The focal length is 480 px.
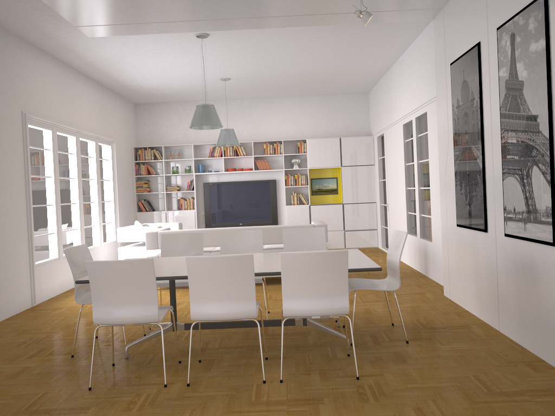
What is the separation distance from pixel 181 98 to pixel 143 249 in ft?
12.9

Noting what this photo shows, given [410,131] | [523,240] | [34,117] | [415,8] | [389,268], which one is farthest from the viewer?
[410,131]

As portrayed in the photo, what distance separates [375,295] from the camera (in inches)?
235

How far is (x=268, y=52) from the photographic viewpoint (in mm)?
7443

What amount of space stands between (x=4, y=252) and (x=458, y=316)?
5135mm

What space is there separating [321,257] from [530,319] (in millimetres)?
1824

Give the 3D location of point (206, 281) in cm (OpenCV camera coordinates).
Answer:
(-50, 59, 338)

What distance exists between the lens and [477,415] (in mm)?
2785

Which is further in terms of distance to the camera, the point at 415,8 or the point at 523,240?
the point at 415,8

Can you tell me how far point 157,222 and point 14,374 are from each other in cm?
701

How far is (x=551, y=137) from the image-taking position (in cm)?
334

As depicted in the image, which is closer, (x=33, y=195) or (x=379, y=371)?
(x=379, y=371)

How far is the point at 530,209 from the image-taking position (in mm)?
3657

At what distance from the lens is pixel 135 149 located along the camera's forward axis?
10.9 m

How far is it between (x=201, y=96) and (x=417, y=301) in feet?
22.4

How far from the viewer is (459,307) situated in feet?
17.2

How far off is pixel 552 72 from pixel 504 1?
0.99 m

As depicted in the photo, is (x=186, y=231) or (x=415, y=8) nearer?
(x=415, y=8)

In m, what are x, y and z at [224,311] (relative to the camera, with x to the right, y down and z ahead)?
(-0.38, 0.80, 3.39)

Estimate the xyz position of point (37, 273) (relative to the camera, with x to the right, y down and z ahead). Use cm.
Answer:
(-319, 100, 637)

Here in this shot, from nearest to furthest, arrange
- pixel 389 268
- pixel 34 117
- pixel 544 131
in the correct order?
1. pixel 544 131
2. pixel 389 268
3. pixel 34 117

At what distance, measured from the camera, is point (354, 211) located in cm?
1066

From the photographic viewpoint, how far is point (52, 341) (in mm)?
4637
